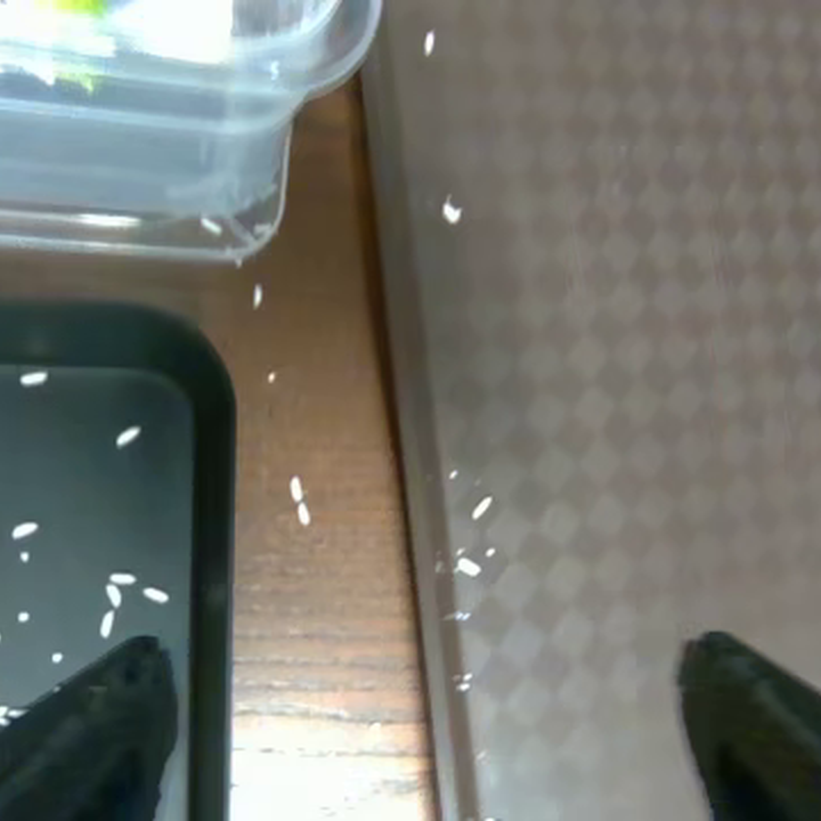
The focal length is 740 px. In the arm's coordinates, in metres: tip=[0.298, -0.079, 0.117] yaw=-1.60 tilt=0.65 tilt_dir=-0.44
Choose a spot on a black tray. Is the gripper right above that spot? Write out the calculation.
Black tray: at (14, 454)
Spot straight below the gripper: (288, 580)
Gap right in the image ~ -0.075 m
Gap up in the image ~ 0.035 m
Image right, in the arm's axes = (cos(yaw), sin(yaw)) = (cos(-1.60), sin(-1.60)) = (-0.029, -1.000)
Image up, in the arm's axes = (-sin(yaw), cos(yaw)) = (1.000, -0.029)
Move = gap right * image right + gap up * image up = -0.075 * (-0.029, -1.000) + 0.035 * (1.000, -0.029) = (0.037, 0.074) m
Target = tip + move = (0.298, -0.079) + (0.037, 0.074) = (0.335, -0.005) m
Length of the move = sqrt(0.037**2 + 0.074**2) = 0.083 m
Lined up (within 0.02 m)? 0.083 >= 0.02, so no
